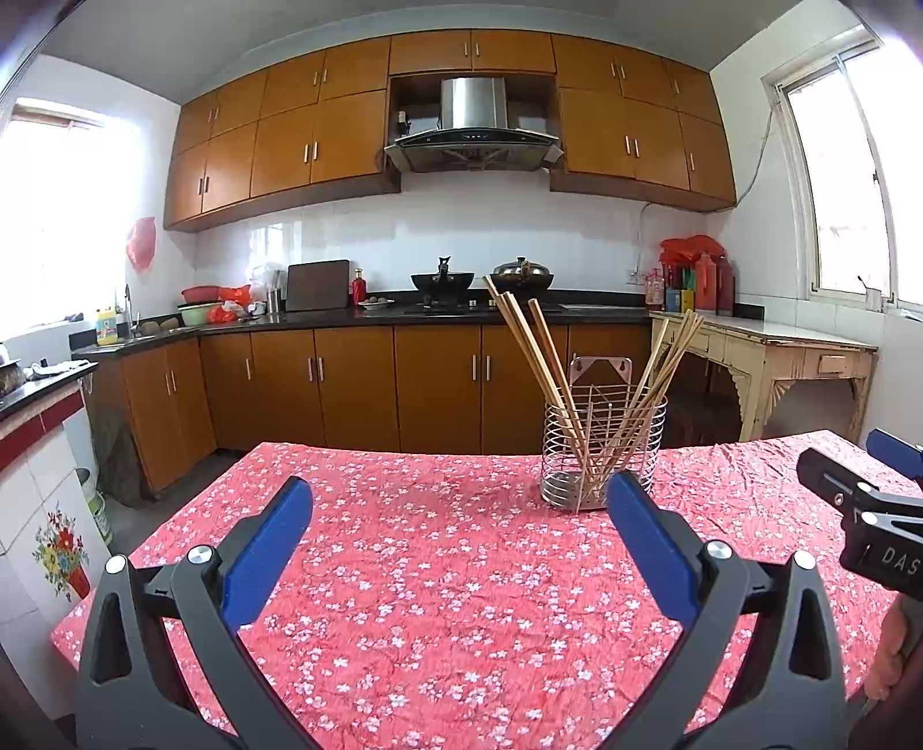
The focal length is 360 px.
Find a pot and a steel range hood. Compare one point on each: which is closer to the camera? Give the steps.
Pot: at (524, 274), depth ≈ 156.5 cm
Steel range hood: at (472, 139), depth ≈ 139.1 cm
Comparison: 139.1 < 156.5
Closer to the camera: steel range hood
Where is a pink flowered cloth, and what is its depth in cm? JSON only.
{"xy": [437, 607], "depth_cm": 24.6}
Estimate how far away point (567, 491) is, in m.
0.385
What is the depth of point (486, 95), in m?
1.430
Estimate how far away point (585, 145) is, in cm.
142.4
